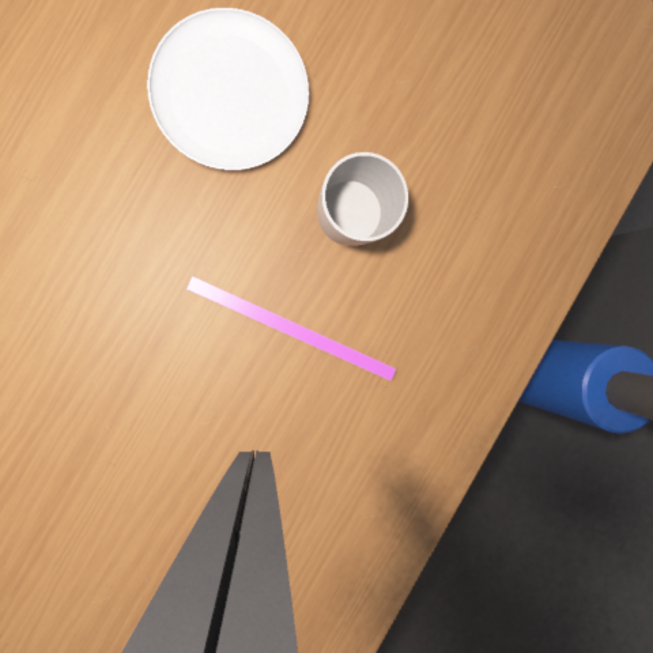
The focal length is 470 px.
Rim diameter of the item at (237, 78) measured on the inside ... 14 centimeters
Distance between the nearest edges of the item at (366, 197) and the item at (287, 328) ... 9 centimeters
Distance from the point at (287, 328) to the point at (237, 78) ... 24 centimeters
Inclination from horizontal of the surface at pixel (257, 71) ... 0 degrees
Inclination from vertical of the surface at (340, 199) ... 90 degrees
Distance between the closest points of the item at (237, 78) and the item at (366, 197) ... 5 centimeters
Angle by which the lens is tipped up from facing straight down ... 9 degrees
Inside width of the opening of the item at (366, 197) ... 7 centimeters
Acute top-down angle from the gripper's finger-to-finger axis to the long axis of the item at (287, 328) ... 25 degrees
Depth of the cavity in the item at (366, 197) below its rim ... 6 centimeters
